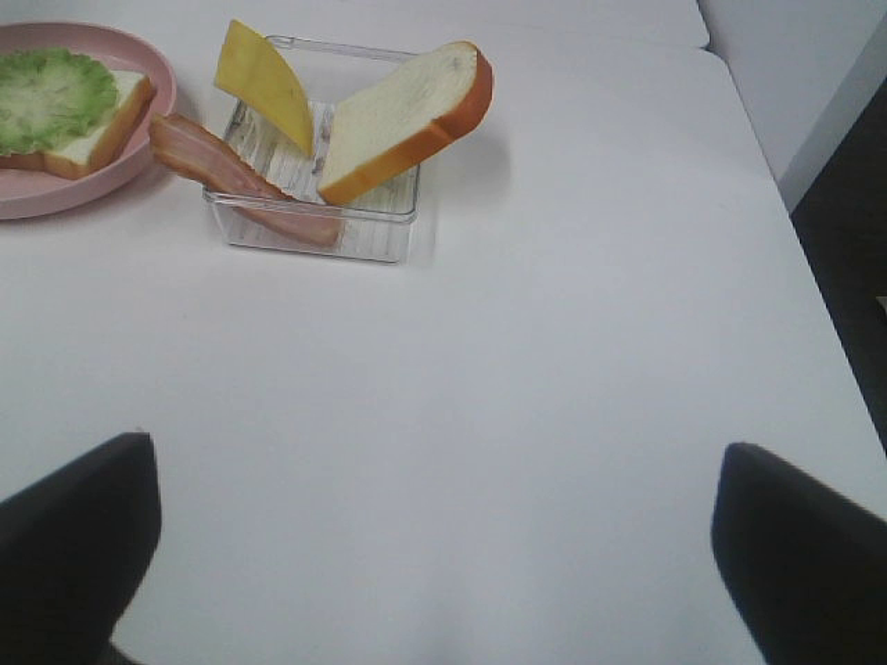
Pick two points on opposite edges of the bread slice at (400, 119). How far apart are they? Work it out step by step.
Physical size ≈ 13.1 cm
Edge pixels: (323, 167), (489, 65)
Size in the image = sqrt((489 - 323)^2 + (167 - 65)^2) = 195 px
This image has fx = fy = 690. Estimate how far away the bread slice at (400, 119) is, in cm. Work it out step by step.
Distance = focal length * physical size / size in the image = 690 * 13.1 / 195 = 46.4 cm
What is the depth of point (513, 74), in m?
0.610
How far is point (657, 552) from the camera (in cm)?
35.0
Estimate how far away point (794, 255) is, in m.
0.494
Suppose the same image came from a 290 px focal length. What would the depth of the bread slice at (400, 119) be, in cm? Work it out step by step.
Distance = focal length * physical size / size in the image = 290 * 13.1 / 195 = 19.5 cm
